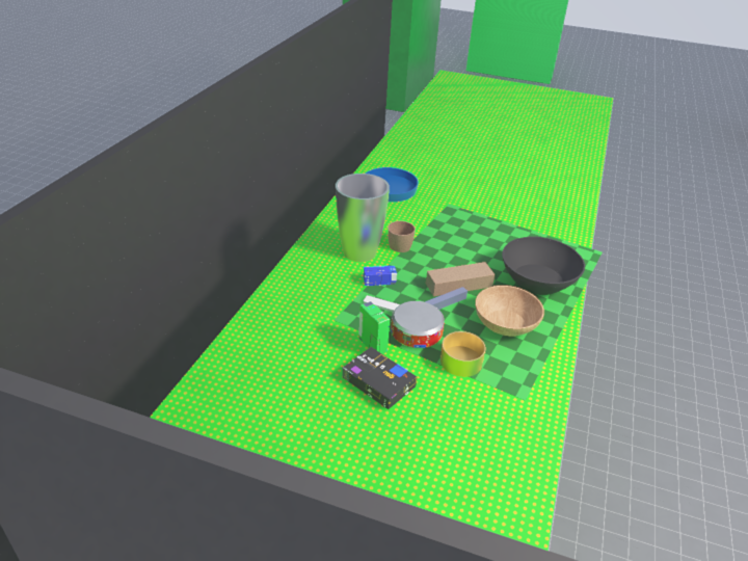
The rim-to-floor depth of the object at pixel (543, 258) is 4cm.
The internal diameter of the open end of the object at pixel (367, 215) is 9cm.
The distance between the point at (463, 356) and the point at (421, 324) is 8cm.
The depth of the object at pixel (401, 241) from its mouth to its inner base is 4cm.
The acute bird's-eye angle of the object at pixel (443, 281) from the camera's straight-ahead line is 71 deg.
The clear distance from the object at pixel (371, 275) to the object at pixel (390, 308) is 3cm.
